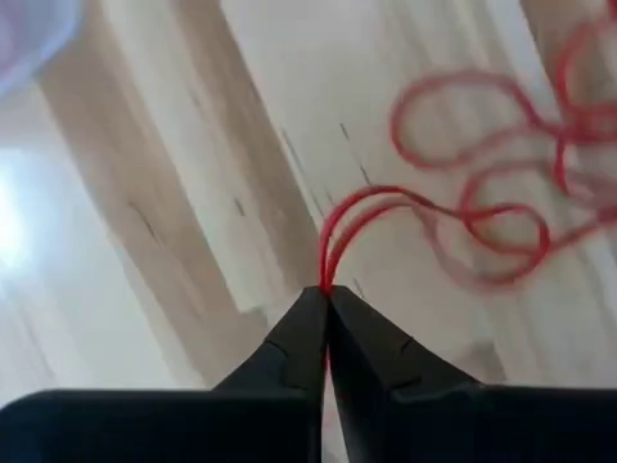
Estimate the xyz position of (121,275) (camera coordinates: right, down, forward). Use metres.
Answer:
(-0.083, 0.020, 0.180)

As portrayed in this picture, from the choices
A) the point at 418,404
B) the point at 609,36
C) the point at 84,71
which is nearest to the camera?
the point at 418,404

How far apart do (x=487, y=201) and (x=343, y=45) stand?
7.2cm

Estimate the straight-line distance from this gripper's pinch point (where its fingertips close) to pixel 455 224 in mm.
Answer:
61

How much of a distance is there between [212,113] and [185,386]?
0.12 m

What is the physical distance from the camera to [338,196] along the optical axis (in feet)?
0.50

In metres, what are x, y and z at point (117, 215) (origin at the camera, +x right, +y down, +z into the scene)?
(-0.082, -0.007, 0.175)

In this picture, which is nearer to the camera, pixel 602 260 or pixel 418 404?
pixel 418 404

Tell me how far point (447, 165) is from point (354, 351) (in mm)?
89

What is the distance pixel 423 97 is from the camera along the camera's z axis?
14.0 centimetres

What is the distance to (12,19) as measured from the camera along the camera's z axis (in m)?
0.17

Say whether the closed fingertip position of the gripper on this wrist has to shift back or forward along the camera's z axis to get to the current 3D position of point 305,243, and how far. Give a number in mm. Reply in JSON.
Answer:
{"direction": "forward", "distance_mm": 49}

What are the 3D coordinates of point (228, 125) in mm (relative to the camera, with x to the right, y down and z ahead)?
(-31, -40, 157)

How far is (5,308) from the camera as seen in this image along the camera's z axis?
0.20 metres

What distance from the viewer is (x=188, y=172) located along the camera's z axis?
164mm

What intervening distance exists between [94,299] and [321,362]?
156 mm

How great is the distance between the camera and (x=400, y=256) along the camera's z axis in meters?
0.15

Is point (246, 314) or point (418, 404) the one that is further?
point (246, 314)

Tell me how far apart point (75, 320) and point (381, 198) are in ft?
0.50

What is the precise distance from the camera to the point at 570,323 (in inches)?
5.62

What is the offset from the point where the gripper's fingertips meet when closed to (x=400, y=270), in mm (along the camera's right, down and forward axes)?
(28, -6, 43)

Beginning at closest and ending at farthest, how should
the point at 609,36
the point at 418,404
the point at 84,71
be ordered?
the point at 418,404 < the point at 609,36 < the point at 84,71

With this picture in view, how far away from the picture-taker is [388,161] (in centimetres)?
14.6

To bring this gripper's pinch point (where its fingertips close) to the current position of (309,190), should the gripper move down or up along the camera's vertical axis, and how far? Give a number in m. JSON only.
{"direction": "up", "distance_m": 0.035}

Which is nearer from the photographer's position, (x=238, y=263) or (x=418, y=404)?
(x=418, y=404)

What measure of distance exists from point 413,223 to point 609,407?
0.11 metres

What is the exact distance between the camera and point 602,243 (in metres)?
0.14
